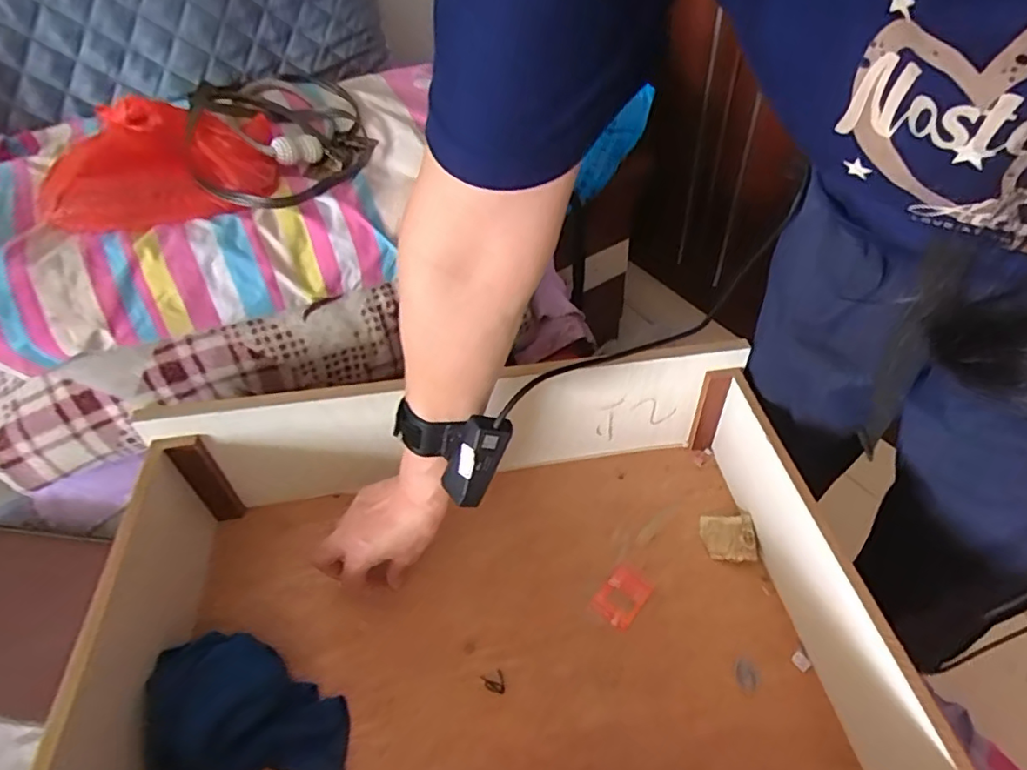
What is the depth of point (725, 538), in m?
0.601
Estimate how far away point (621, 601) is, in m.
0.562
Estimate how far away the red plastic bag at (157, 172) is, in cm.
56.7
